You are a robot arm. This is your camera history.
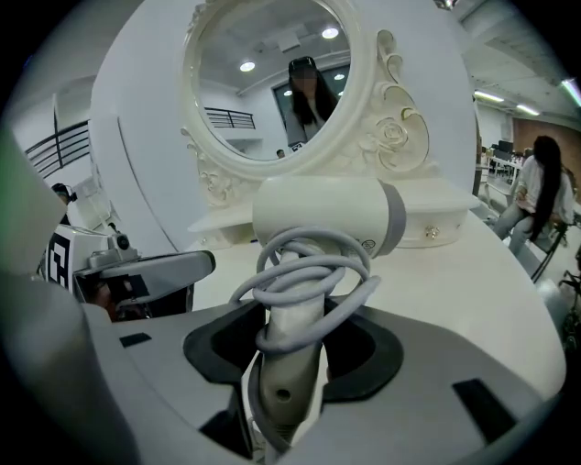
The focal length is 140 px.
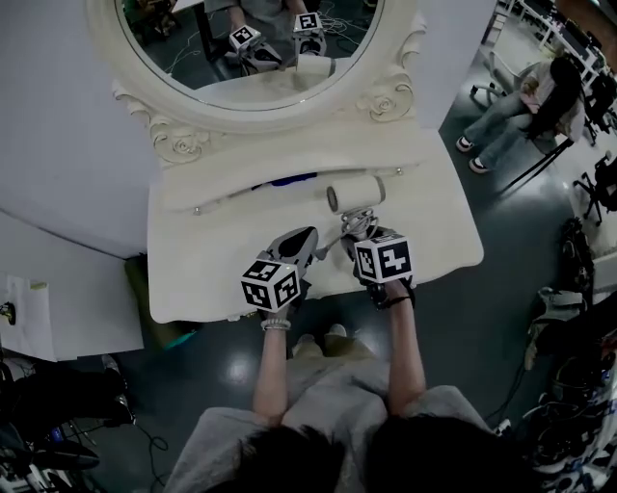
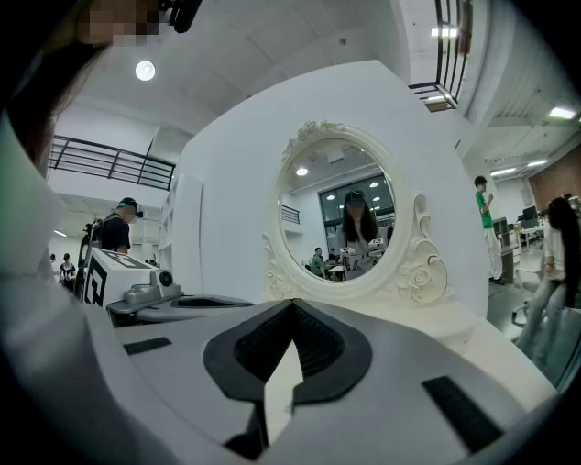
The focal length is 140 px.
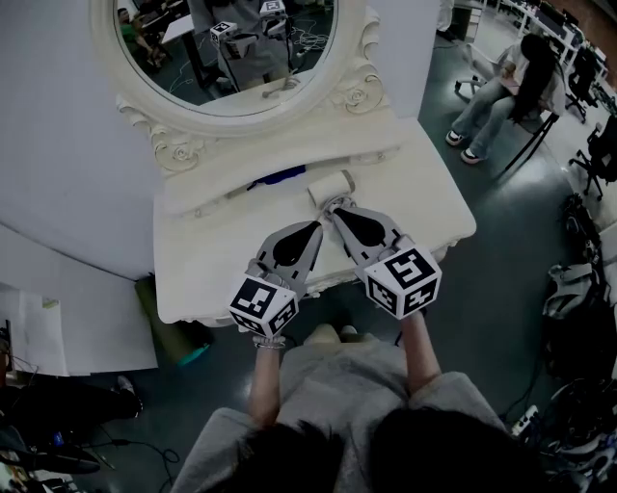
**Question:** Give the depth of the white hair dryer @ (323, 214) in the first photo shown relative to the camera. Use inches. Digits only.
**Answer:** 3.8

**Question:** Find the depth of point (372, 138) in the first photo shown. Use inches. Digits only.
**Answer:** 8.6

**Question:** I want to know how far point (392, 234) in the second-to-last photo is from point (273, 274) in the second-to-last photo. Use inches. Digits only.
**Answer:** 18.5

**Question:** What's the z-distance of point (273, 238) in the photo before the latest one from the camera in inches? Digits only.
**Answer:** 23.4

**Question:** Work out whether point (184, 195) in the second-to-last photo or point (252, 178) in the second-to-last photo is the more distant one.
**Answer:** point (184, 195) in the second-to-last photo

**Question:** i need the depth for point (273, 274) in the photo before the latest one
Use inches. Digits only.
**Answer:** 22.7

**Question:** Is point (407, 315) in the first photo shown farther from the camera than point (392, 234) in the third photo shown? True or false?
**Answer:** False.

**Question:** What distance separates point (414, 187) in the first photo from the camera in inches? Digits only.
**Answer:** 8.3

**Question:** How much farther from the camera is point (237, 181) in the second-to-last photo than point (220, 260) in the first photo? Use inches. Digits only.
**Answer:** 18.9

